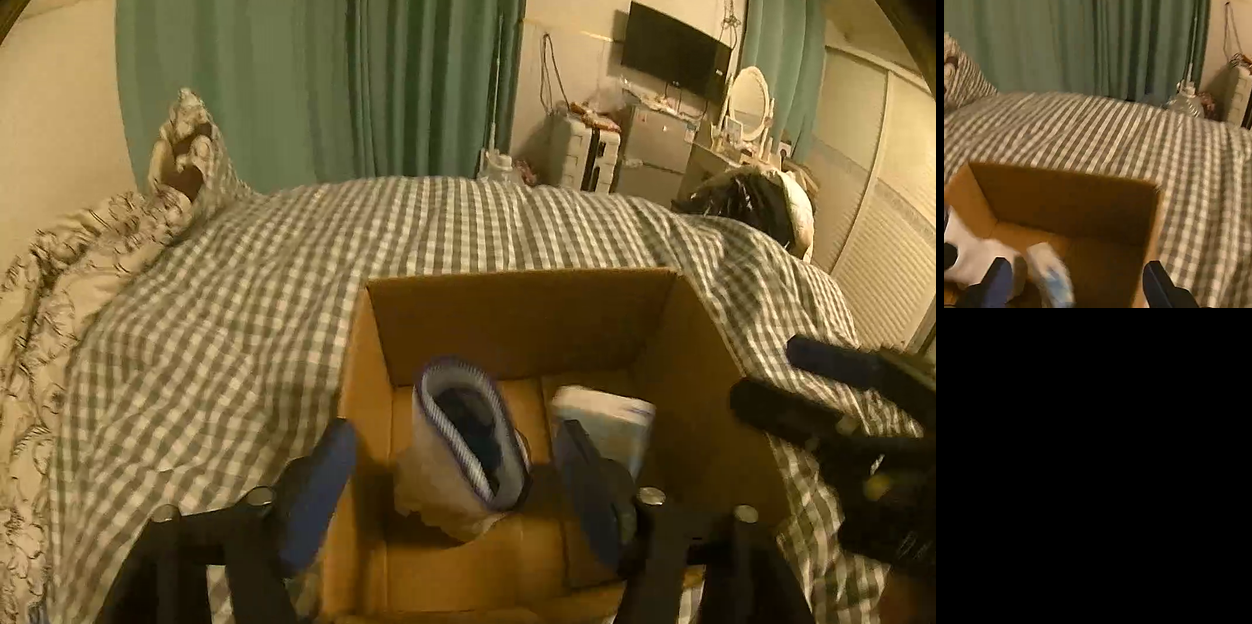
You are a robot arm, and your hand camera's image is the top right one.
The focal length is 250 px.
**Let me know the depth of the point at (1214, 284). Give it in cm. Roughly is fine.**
22

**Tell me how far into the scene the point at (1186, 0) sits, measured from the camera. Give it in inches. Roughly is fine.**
65

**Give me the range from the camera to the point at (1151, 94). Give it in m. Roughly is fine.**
2.17

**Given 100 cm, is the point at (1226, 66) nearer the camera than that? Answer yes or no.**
No.

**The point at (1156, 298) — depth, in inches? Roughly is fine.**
4

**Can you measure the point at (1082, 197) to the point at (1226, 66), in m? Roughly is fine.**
2.01

